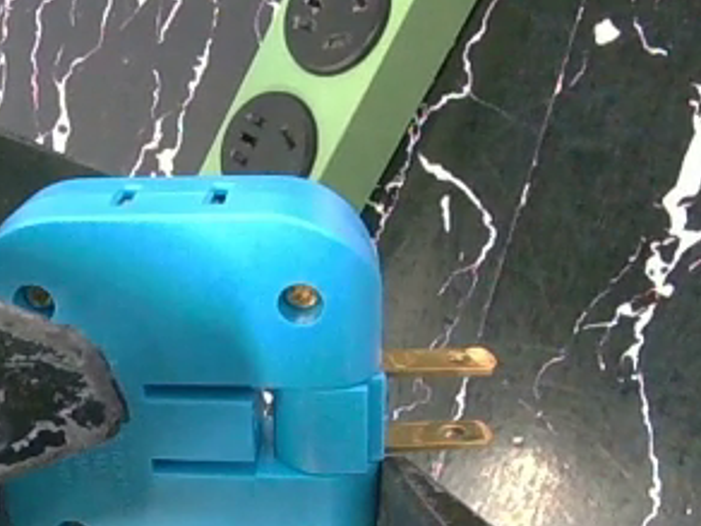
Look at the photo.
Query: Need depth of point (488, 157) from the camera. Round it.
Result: Roughly 0.29 meters from the viewpoint.
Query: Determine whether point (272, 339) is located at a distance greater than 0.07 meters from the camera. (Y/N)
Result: Y
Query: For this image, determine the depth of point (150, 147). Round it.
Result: Somewhere near 0.37 meters.
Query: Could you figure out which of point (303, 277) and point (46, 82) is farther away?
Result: Point (46, 82) is the more distant one.
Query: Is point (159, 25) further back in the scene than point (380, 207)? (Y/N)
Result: Y
